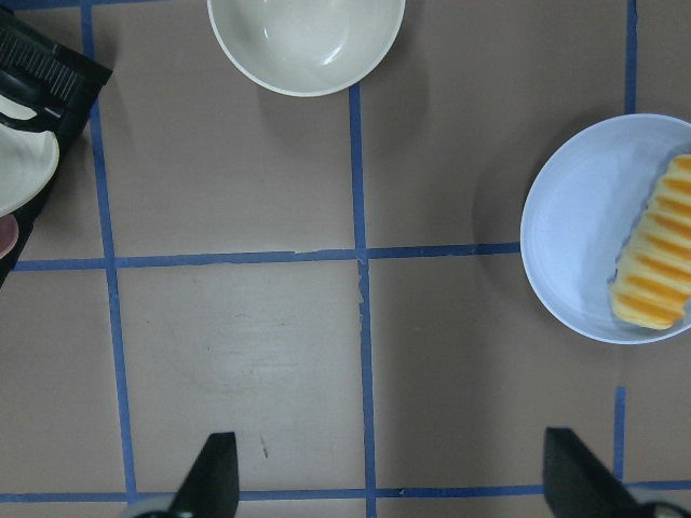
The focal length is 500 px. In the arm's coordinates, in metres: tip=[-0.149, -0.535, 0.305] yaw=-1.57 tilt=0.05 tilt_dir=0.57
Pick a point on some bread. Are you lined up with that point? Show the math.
Bread: at (659, 276)
Where the gripper would land: (372, 296)
Offset right in the picture ≈ 0.241 m
Offset up in the picture ≈ 0.019 m
Picture right, in the arm's axes = (cos(yaw), sin(yaw)) = (cos(-1.57), sin(-1.57)) = (0.001, -1.000)
Picture up, in the arm's axes = (-sin(yaw), cos(yaw)) = (1.000, 0.001)
Move = offset right · picture right + offset up · picture up = 0.241 · (0.001, -1.000) + 0.019 · (1.000, 0.001) = (0.019, -0.241) m
Target = tip + move = (-0.149, -0.535) + (0.019, -0.241) = (-0.130, -0.776) m
Length of the move = √(0.019² + (-0.241)²) = 0.242 m
Lined up (within 0.02 m)? 0.242 ≥ 0.02, so no
